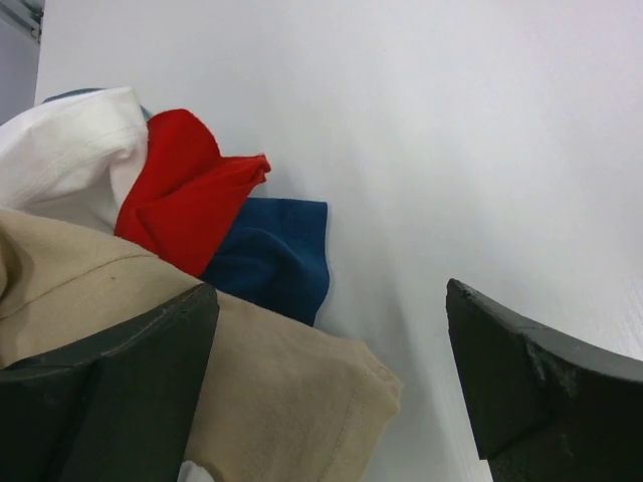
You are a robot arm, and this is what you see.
At what distance from the camera does the beige cloth at pixel 271,392 appear, in cm?
=> 12.9
Which has the lower depth value, the surface at 295,325 or the surface at 523,324?
=> surface at 523,324
Camera-to-surface at 446,455 range, in cm?
=> 18.4
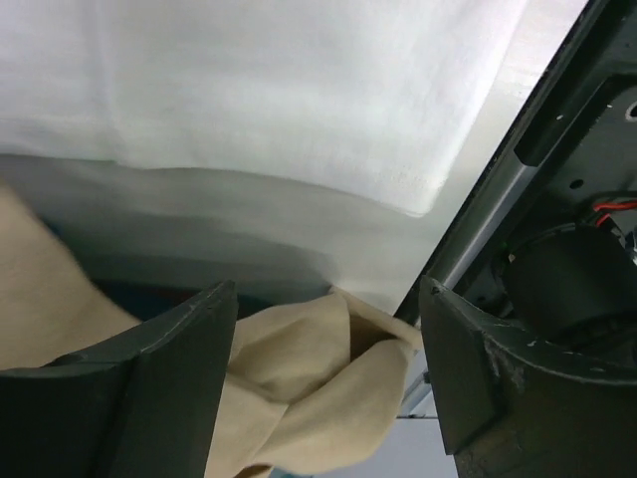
At what distance from the camera does the surface at 329,256 appear, in cm?
=> 23.6
Which has the lower depth value, the surface at 354,81 or the surface at 249,290?
=> surface at 354,81
Camera-to-white t-shirt at pixel 280,90 range, in cm?
=> 15.6
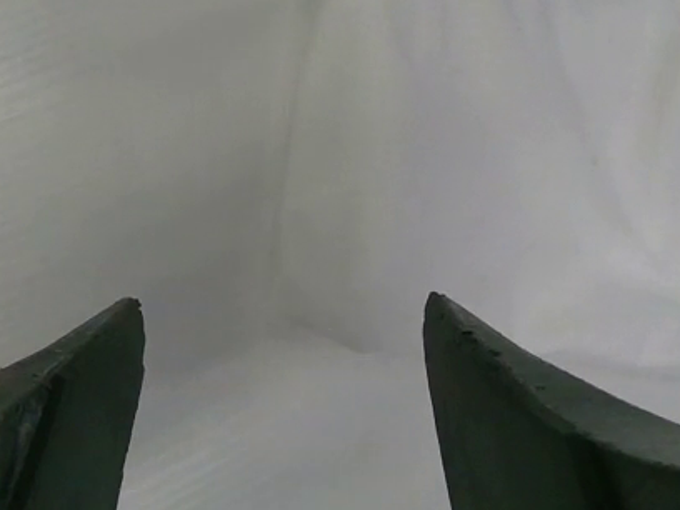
At what distance from the camera does the white shirt at pixel 569,107 appear, in cm?
=> 24.9
Which has the lower depth value, the surface at 657,400 or the surface at 179,94?
=> surface at 179,94
Camera-to-surface at 129,500 range, in cm?
=> 21.0
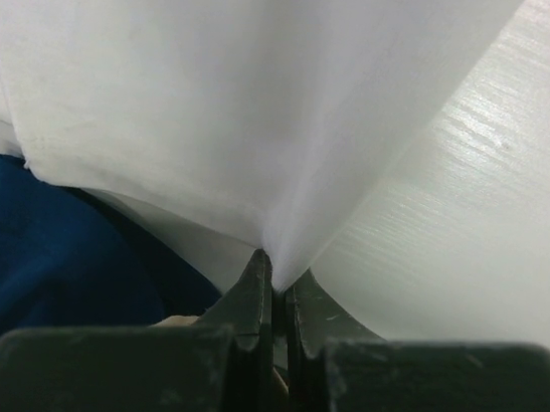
At what distance from the camera does the cloth at pixel 254,98 appear, in cm?
=> 12.1
Which has the lower depth value, the surface at 541,302 or the surface at 292,320?
=> surface at 292,320
Camera-to-surface at 523,60 range, in cm?
=> 9.1
